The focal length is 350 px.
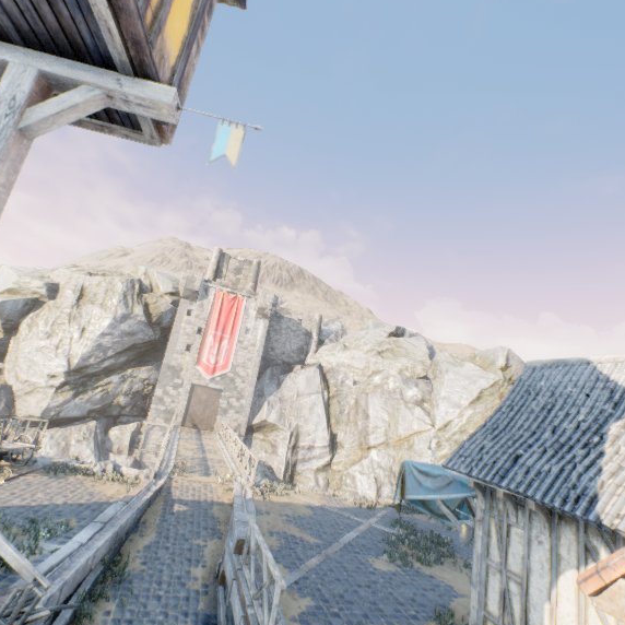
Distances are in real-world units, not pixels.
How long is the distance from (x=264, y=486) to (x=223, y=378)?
63.2 feet

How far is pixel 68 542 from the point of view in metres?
8.08

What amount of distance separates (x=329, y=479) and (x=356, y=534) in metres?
19.7

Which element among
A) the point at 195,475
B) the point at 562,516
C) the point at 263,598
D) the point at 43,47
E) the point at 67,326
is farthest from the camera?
the point at 67,326

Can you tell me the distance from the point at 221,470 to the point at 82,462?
654cm

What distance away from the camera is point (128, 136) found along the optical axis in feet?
13.6

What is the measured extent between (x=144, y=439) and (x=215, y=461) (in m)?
14.7

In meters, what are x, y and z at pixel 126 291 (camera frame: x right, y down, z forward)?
(-18.27, -2.01, 33.59)

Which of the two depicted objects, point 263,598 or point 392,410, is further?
point 392,410

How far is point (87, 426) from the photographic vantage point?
29240 mm

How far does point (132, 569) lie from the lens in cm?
930

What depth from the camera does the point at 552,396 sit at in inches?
320

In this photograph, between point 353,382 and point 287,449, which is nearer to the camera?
point 287,449

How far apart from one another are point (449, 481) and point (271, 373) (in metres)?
30.2

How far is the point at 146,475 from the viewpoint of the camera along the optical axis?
45.9 feet

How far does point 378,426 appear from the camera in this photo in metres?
30.9

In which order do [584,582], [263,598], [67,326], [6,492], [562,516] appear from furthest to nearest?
[67,326] → [6,492] → [263,598] → [562,516] → [584,582]

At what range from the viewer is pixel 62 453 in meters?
27.3

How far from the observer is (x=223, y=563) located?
9.36 meters

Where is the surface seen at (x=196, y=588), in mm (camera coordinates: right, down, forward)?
(-3166, 7498, 9235)

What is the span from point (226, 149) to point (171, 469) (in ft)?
53.5

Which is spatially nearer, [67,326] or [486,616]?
[486,616]

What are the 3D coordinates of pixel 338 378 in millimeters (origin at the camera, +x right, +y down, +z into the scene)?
(2698, 7209, 37655)
